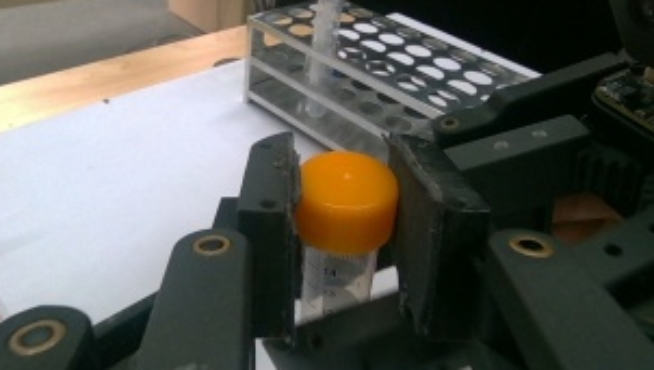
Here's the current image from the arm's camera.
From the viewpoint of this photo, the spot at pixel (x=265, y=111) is 37.9 cm away.
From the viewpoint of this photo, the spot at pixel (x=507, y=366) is 7.3 cm away.
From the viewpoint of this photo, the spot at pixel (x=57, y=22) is 193.8 cm away.
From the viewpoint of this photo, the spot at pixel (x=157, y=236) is 26.2 cm away.
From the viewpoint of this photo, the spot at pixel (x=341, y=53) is 31.5 cm away.
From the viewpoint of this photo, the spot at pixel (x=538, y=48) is 107.2 cm away.
